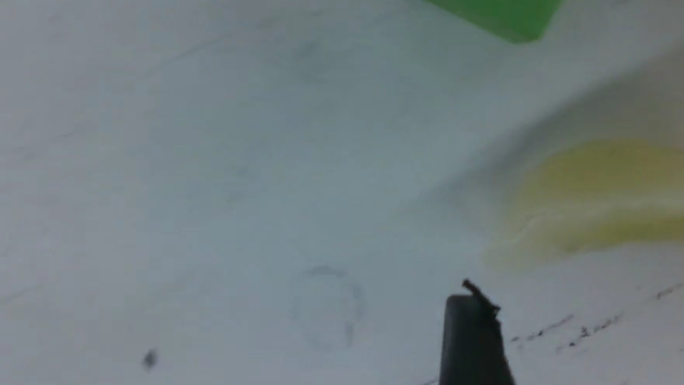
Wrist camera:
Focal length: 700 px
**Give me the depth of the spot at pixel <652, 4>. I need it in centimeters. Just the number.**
18.8

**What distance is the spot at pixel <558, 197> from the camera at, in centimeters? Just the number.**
19.4

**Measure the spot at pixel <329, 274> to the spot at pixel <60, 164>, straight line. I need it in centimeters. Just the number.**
8.5

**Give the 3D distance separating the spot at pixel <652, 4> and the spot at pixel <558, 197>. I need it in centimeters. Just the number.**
5.8

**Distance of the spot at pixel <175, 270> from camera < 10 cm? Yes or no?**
no

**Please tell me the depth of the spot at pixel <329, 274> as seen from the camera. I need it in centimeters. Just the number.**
20.3

